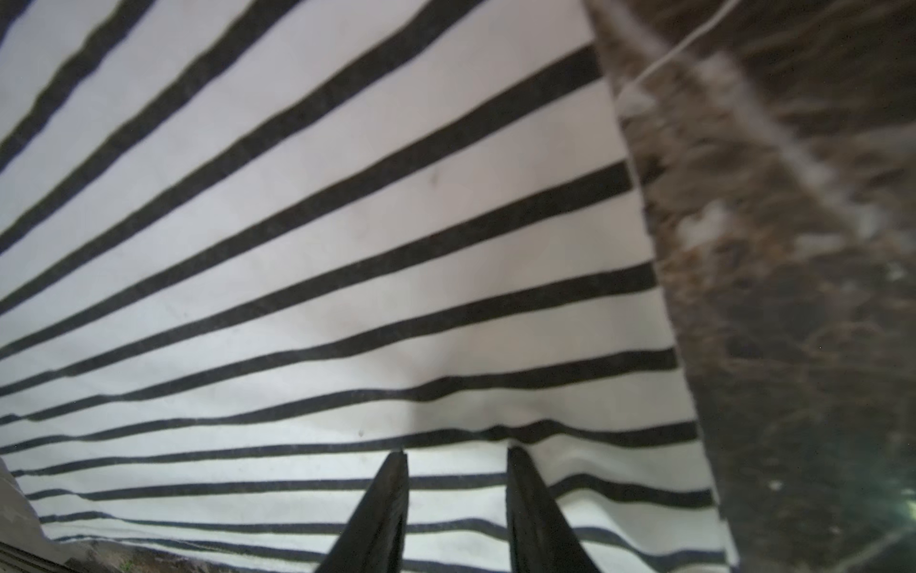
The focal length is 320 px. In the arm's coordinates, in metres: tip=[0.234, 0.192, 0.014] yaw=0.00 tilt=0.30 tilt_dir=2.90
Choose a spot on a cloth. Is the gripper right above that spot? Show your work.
Cloth: pixel (326, 245)
Where the gripper would land: (464, 449)
Gap right in the picture ≈ -0.036 m
Gap up in the picture ≈ 0.060 m
Picture right, in the arm's axes = (cos(yaw), sin(yaw)) = (cos(0.00), sin(0.00)) = (1.000, 0.000)
Picture up, in the arm's axes = (-sin(yaw), cos(yaw)) = (0.000, 1.000)
Move = gap right × picture right + gap up × picture up = -0.036 × (1.000, 0.000) + 0.060 × (0.000, 1.000) = (-0.036, 0.060) m
Target = tip + move = (0.234, 0.192) + (-0.036, 0.060) = (0.198, 0.252) m
Distance to move = √((-0.036)² + 0.060²) = 0.070 m
Lined up (within 0.02 m)? 0.070 ≥ 0.02, so no
